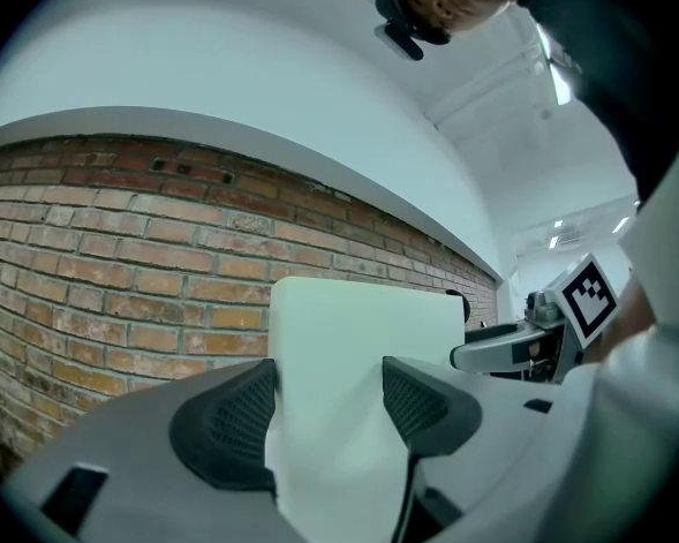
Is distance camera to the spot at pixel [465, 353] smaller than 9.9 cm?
No
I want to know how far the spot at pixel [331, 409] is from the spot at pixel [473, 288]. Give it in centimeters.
166.9 cm
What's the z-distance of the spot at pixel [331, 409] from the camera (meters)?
0.083 m
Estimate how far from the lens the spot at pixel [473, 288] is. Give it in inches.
50.8 in
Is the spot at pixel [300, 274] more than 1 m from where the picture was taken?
No
